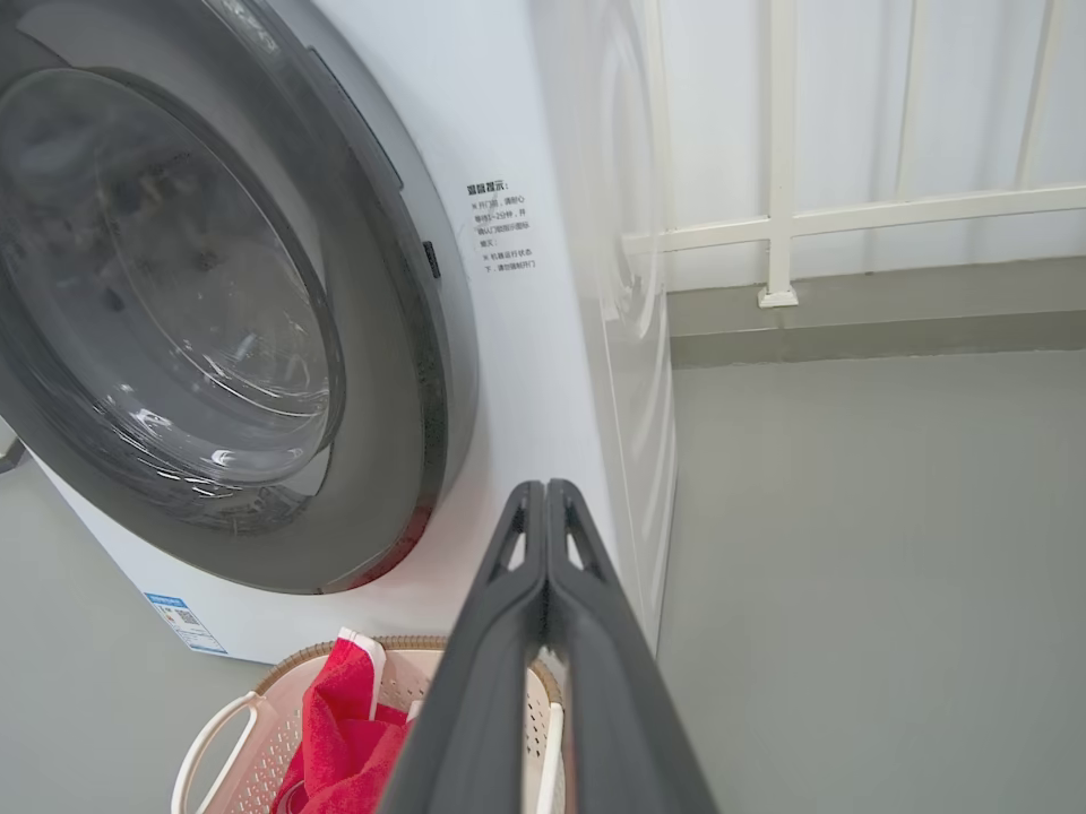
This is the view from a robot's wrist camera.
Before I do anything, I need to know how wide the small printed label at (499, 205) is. Close to 0.031 metres.
